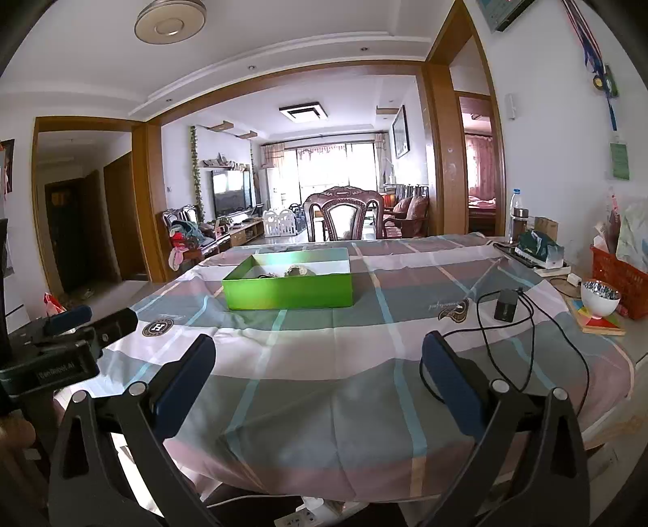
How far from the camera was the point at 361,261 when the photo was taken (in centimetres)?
76.2

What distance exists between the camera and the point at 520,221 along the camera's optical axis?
0.747 metres

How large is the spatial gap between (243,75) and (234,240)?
279.2 cm

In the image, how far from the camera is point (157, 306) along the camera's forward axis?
0.559 metres

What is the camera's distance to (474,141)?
13.549 ft

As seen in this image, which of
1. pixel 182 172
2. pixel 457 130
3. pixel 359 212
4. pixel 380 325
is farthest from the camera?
pixel 182 172

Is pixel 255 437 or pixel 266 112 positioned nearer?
pixel 255 437

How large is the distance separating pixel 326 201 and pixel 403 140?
11.221 ft

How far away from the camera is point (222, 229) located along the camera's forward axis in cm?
395.7

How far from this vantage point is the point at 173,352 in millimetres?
374

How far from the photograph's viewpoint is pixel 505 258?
24.96 inches

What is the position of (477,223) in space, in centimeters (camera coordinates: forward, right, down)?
(328.1, 243.7, -63.2)

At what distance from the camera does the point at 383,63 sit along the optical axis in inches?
75.88

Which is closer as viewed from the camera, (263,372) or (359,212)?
(263,372)

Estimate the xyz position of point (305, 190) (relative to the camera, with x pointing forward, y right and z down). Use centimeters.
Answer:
(553.9, -34.9, -167.2)

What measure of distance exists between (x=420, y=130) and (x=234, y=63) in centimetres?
246.0

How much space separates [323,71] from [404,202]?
215.5 cm
